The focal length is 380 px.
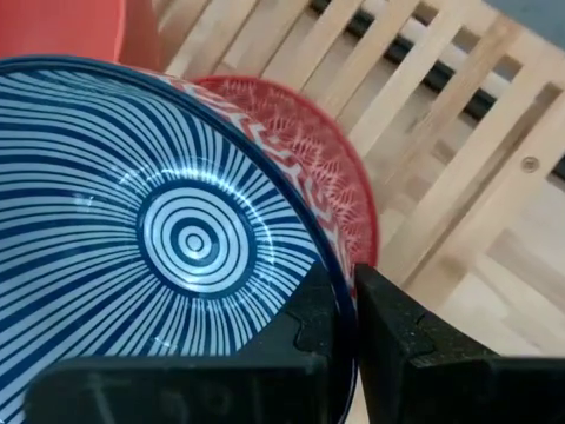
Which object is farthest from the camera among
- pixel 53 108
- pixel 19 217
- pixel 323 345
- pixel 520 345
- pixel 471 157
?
pixel 520 345

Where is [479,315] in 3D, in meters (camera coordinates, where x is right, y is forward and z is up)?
(0.188, 0.350, -0.098)

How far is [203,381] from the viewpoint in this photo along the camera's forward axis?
0.118 ft

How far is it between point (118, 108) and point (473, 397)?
0.405ft

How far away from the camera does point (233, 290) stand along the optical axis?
0.155 metres

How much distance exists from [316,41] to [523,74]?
114 millimetres

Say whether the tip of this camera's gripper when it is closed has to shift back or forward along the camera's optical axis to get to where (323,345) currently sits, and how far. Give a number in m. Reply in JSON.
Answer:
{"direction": "back", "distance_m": 0.046}

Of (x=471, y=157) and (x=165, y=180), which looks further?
(x=471, y=157)

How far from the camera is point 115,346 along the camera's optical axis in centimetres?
15.4

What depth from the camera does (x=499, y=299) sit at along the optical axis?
13.61 inches

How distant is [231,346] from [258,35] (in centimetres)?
17.7

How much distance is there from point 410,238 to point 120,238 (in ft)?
0.484

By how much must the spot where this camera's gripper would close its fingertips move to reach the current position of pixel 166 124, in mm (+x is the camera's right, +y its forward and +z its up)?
(-55, 19, 48)

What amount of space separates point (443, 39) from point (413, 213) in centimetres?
9.6

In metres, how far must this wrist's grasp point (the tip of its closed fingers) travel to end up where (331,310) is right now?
0.033

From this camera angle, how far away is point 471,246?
20.2 cm

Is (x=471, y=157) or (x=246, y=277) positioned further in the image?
(x=471, y=157)

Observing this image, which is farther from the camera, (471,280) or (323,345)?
(471,280)

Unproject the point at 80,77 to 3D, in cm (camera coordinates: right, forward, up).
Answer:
(-5.6, 11.0, 3.8)

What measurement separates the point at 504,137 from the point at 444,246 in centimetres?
6.7

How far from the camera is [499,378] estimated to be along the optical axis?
1.51 inches

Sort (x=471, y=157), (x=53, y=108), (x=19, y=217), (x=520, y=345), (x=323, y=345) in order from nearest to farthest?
(x=323, y=345) < (x=53, y=108) < (x=19, y=217) < (x=471, y=157) < (x=520, y=345)

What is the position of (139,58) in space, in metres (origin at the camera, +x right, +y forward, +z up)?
(-0.068, 0.185, 0.073)

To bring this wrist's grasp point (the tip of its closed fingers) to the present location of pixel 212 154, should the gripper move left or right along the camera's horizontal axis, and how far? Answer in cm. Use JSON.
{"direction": "left", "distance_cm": 4.1}

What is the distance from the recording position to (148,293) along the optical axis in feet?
0.530

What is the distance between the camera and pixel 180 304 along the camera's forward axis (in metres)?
0.161

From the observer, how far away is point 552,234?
334mm
